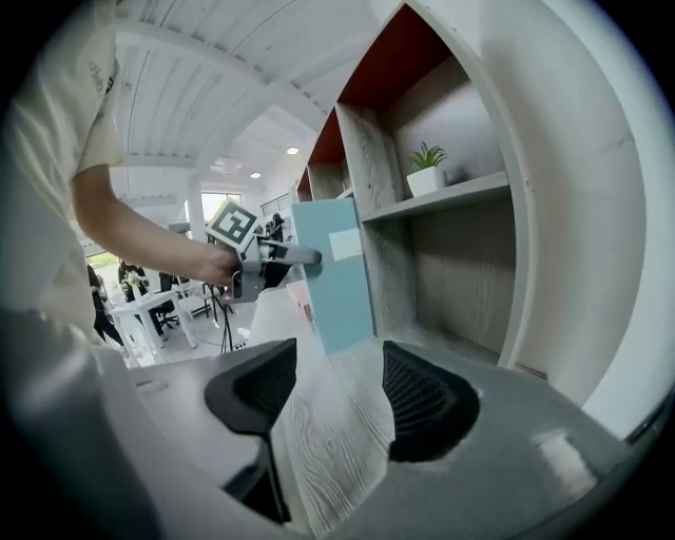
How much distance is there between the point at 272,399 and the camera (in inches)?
2.52

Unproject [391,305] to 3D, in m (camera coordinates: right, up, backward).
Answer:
(0.125, -0.095, -0.352)

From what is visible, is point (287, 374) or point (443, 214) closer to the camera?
point (287, 374)

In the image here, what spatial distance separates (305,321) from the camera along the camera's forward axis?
497 millimetres

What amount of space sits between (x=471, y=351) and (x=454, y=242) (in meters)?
0.215

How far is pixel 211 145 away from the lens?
1.691m

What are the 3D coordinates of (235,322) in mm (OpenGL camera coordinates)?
(-1574, -893, -2139)

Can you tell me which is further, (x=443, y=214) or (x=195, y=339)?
(x=195, y=339)

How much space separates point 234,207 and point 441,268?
39.5 centimetres

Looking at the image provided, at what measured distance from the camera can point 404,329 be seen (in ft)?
1.176

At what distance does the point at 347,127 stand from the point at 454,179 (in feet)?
0.768

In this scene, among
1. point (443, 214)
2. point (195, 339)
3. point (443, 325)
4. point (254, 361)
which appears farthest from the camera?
point (195, 339)

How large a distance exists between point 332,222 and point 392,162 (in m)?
0.204

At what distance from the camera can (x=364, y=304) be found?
343mm

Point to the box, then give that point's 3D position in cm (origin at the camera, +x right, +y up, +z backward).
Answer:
[332,277], at (-1.0, -2.7, -31.7)

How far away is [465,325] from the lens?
260mm

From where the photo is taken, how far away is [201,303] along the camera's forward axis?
101.49 inches

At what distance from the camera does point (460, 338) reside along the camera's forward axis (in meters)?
0.272
